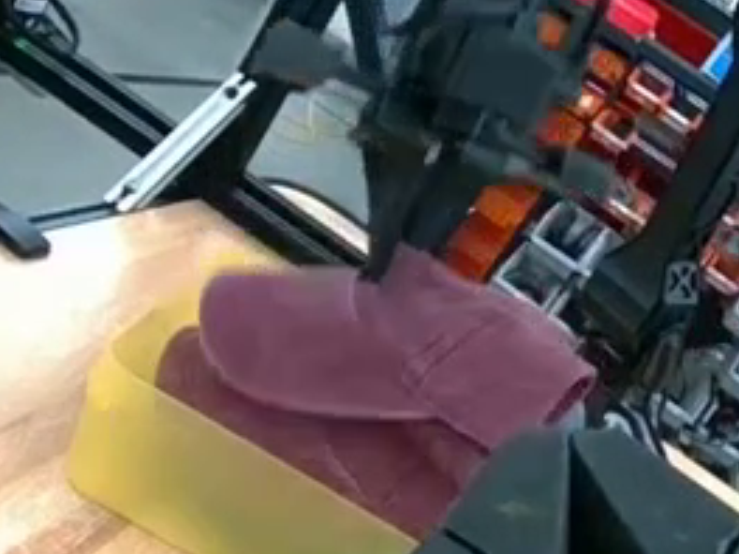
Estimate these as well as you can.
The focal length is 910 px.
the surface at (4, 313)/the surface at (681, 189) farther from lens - The surface at (681, 189).
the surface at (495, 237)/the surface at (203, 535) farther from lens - The surface at (495, 237).
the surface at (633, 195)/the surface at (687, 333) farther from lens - The surface at (633, 195).
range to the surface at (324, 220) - 81cm.
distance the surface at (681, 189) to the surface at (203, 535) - 43cm.
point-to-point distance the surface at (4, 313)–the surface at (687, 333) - 48cm.
